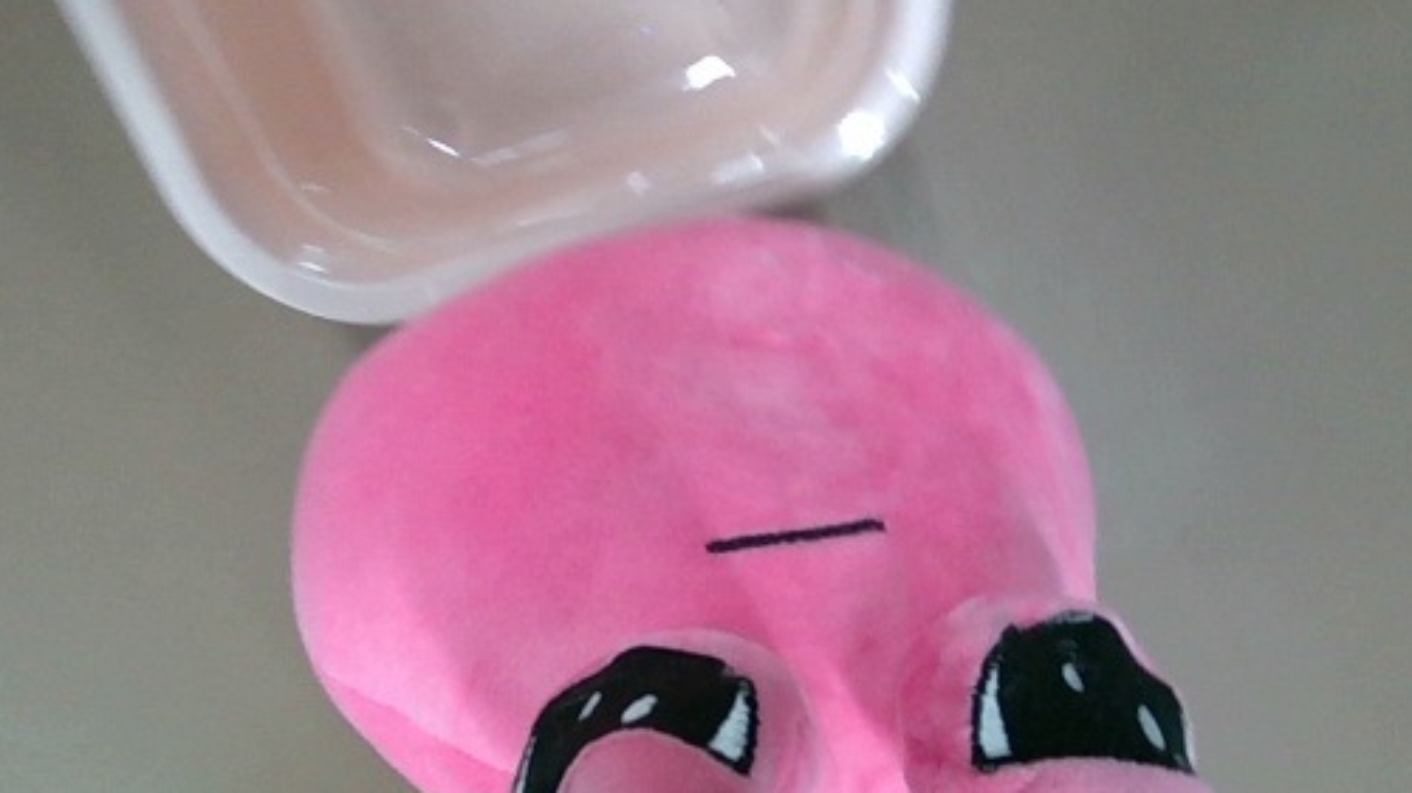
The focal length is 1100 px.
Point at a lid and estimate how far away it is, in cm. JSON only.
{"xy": [413, 49], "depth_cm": 41.2}
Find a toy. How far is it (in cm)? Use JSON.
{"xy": [696, 529], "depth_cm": 21.4}
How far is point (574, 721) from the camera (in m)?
0.174
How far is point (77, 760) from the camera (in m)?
0.543
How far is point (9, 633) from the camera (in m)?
0.515
